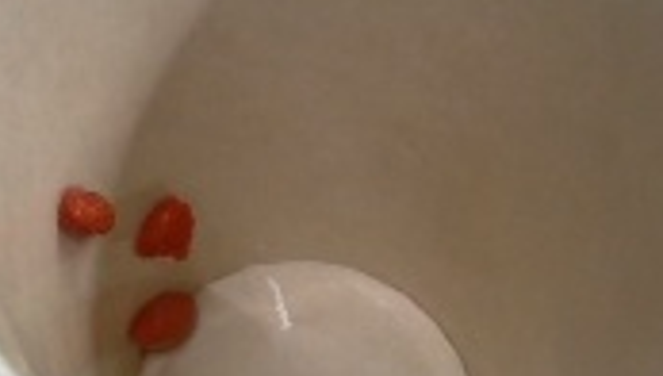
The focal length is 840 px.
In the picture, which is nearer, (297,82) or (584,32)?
(584,32)

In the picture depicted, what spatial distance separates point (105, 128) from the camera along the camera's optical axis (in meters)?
0.105

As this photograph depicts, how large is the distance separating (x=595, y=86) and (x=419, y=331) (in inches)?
2.61

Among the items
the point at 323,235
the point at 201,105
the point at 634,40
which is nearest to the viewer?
the point at 634,40

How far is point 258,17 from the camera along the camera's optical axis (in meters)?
0.112

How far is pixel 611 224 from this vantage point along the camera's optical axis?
9.4 centimetres

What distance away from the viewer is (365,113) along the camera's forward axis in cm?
12.8

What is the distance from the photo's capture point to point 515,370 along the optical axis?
12.0 centimetres

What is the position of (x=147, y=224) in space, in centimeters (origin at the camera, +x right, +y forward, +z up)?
(-2.9, 13.1, -0.6)

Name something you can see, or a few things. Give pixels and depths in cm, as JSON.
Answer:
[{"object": "cup", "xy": [561, 101], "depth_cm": 9.8}]

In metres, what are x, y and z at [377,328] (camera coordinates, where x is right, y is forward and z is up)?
(0.007, 0.149, -0.024)

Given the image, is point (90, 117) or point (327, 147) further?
point (327, 147)

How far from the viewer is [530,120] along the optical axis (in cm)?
10.5

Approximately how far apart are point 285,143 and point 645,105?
0.062 meters

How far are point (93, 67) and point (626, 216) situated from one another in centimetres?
6.0

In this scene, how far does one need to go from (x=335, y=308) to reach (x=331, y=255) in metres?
0.011

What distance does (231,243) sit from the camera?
0.151 meters

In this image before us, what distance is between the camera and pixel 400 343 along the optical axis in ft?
0.478
